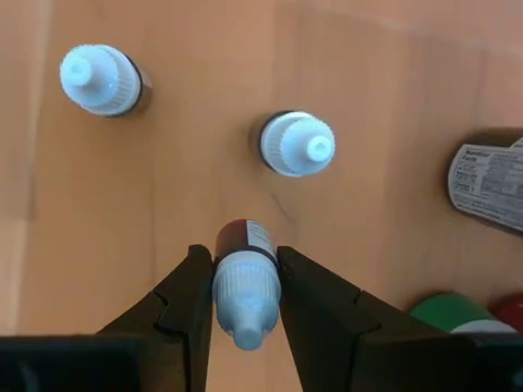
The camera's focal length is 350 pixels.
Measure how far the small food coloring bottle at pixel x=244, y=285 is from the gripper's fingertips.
roughly 2 cm
